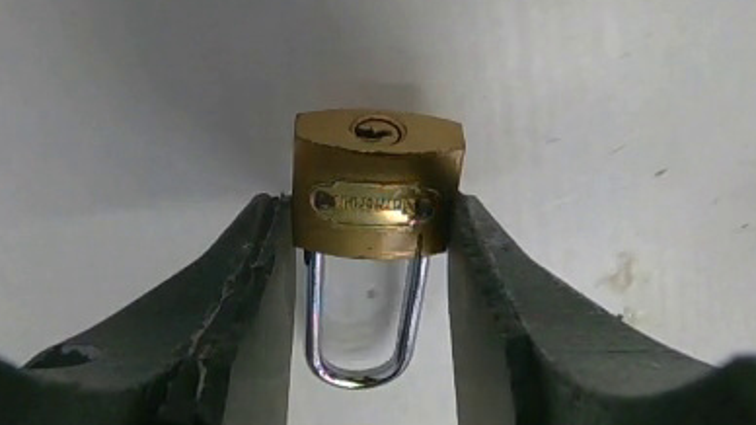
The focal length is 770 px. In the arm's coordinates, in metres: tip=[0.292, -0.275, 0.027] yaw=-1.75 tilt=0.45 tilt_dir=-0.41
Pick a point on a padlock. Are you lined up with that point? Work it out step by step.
Padlock: at (377, 174)
Spot straight below the gripper: (375, 211)
Gap right in the image ≈ -0.001 m
Gap up in the image ≈ 0.015 m
Image right, in the arm's axes = (cos(yaw), sin(yaw)) = (cos(-1.75), sin(-1.75)) = (-0.178, -0.984)
Image up, in the arm's axes = (-sin(yaw), cos(yaw)) = (0.984, -0.178)
Move = gap right × image right + gap up × image up = -0.001 × (-0.178, -0.984) + 0.015 × (0.984, -0.178) = (0.015, -0.002) m
Target = tip + move = (0.292, -0.275) + (0.015, -0.002) = (0.307, -0.277) m
Length of the move = √(0.015² + (-0.002)²) = 0.015 m
Lined up (within 0.02 m)? 0.015 < 0.02, so yes
